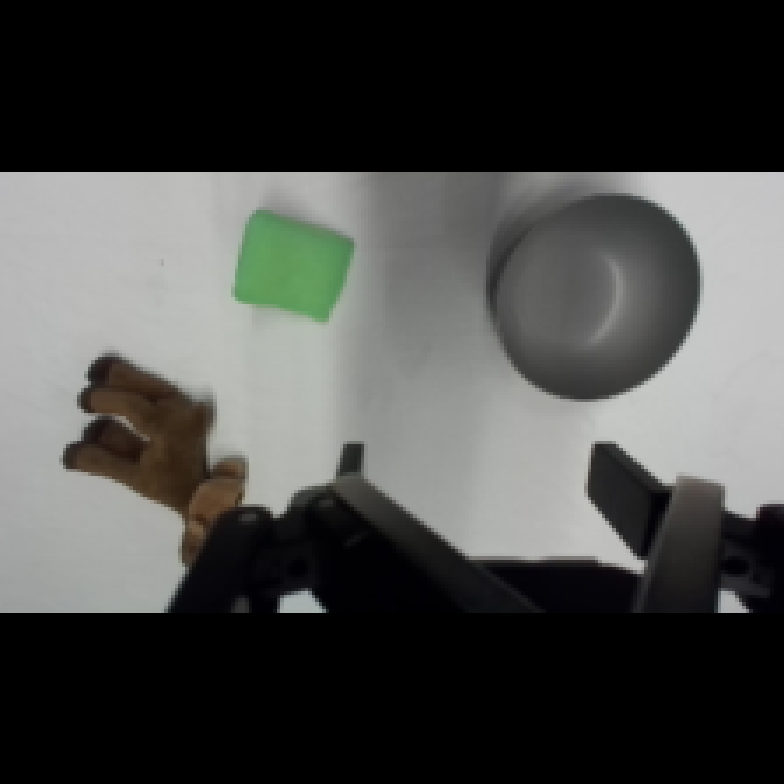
Width across the green block, please. Report lengths in centimeters. Reply in plain English. For the green block, the width is 9.3 cm.
From the camera, how far is the grey bowl? Report lengths in centimeters. Reply in plain English. The camera depth at the grey bowl is 41.7 cm.
